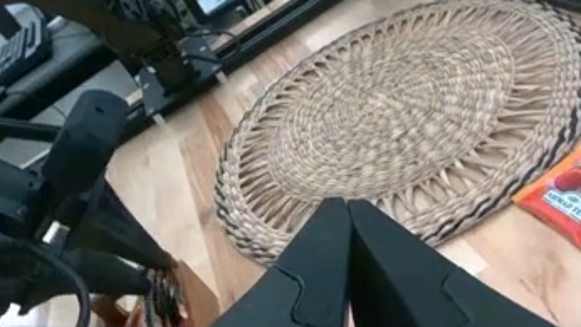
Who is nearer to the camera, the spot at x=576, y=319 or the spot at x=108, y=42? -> The closer one is the spot at x=576, y=319.
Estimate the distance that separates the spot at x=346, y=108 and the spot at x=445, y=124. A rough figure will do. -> Looks like 12cm.
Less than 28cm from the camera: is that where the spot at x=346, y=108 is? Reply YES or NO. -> NO
